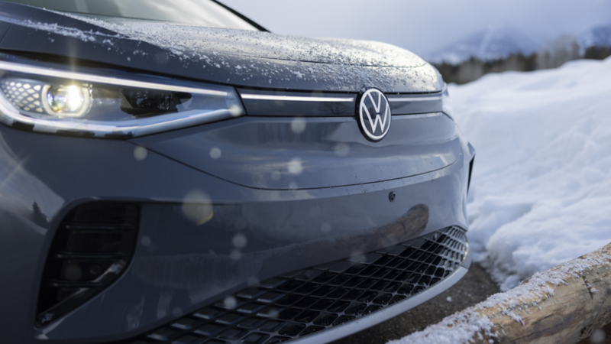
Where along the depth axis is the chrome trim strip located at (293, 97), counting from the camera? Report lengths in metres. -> The estimated depth of the chrome trim strip located at (293, 97) from the camera is 1.242 metres.
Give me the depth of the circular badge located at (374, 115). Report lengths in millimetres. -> In camera coordinates, the circular badge located at (374, 115) has a depth of 1368 millimetres.
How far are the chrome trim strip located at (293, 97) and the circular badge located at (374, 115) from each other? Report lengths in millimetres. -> A straight line from the chrome trim strip located at (293, 97) to the circular badge located at (374, 115) would be 252 millimetres long.
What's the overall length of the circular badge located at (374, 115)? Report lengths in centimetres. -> A ruler laid along the circular badge located at (374, 115) would read about 14.1 centimetres.
